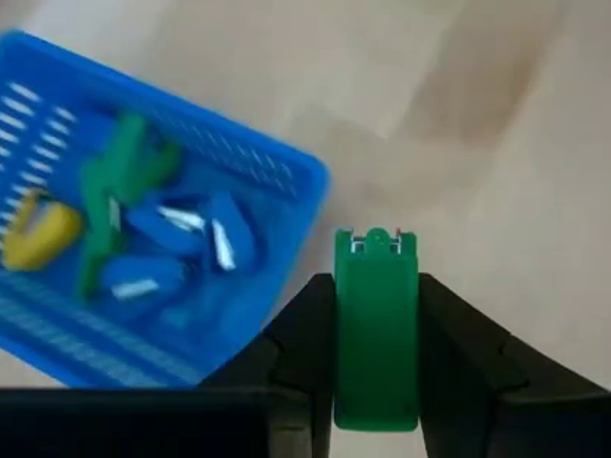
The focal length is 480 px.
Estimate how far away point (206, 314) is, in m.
0.226
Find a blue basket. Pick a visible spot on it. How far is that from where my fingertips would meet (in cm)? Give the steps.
Where the fingertips would meet: pixel (368, 296), depth: about 11.0 cm
Blue basket: pixel (11, 149), depth: about 21.6 cm
Forward = object depth - fingertip depth = 21.6 - 11.0 = 10.6 cm
Right of the fingertips: about -15.3 cm
Down from the fingertips: about -4.8 cm
Straight-line distance = sqrt(forward^2 + right^2 + down^2) = sqrt(10.6^2 + (-15.3)^2 + (-4.8)^2) = 19.2 cm
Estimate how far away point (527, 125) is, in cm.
22.5
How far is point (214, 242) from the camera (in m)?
0.220
